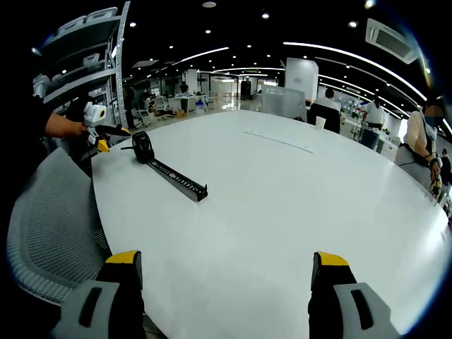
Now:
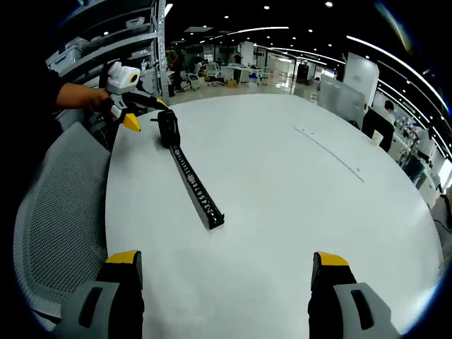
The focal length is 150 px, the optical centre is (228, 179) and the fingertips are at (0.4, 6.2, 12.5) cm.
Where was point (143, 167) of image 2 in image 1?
[125, 180]
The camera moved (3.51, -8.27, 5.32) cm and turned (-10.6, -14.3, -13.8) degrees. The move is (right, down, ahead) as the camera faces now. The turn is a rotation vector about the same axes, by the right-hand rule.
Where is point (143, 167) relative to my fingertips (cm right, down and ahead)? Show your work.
Same point in image 1: (125, 180)
Lens distortion: too large to triangulate
Depth by eye ≈ 29.3 cm
Right of the camera ≈ -18.8 cm
Down from the camera ≈ -2.7 cm
Offset = (right, down, depth) - fingertips = (-18.8, -2.7, 29.3) - (0.4, 6.2, 12.5) = (-19.2, -8.9, 16.8) cm
Between the fingers? no
